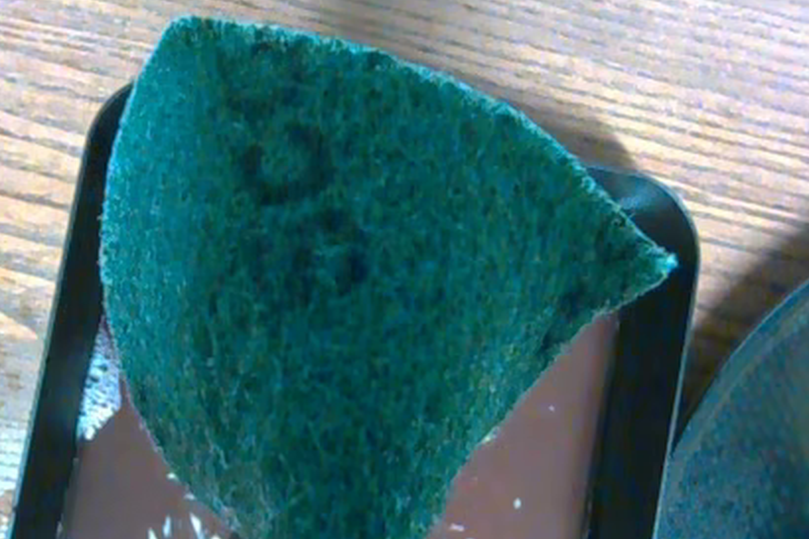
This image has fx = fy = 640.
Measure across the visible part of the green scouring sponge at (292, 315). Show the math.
Actual size ≈ 5.5 cm
Edges: (174, 470), (466, 87)
Size in the image = √((466 − 174)² + (470 − 87)²) = 482 px
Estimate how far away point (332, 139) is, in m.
0.065
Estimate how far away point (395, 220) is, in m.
0.066
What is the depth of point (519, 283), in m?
0.070
